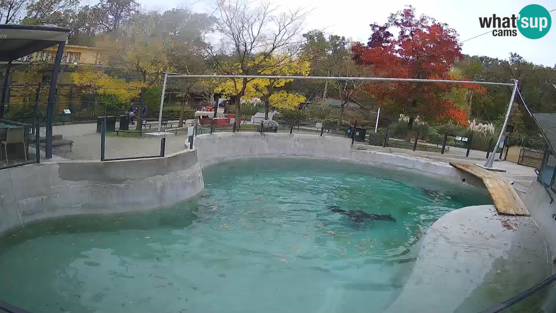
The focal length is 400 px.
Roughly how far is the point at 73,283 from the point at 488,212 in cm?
1016

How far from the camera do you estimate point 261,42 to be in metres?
23.6

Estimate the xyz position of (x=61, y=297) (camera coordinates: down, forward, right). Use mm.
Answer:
(2289, 6578, -3519)

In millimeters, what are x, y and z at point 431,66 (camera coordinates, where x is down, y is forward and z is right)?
(-4833, 21719, 8257)

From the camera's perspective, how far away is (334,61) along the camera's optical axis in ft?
96.5

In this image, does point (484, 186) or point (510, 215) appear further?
point (484, 186)

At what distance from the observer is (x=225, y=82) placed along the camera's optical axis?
25.2m

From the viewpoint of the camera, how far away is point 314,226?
11.2m

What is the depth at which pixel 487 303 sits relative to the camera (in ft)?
21.0

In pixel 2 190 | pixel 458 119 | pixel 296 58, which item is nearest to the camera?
pixel 2 190

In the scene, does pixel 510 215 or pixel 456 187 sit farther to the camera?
pixel 456 187

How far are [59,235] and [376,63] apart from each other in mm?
19623

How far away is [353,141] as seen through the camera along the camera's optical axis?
69.7 feet

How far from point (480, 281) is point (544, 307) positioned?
4.93 feet

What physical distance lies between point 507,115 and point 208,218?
1354 centimetres

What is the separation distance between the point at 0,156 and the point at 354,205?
9.96 meters

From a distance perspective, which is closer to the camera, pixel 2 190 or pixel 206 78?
pixel 2 190

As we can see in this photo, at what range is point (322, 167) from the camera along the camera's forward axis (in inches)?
762

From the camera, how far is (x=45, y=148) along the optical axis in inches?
410

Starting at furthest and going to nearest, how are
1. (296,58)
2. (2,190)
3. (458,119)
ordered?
(296,58) > (458,119) > (2,190)

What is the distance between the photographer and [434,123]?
2848 centimetres

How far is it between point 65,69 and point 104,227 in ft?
47.0

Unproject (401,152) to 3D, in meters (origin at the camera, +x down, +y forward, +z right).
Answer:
(-0.19, 21.36, 6.54)
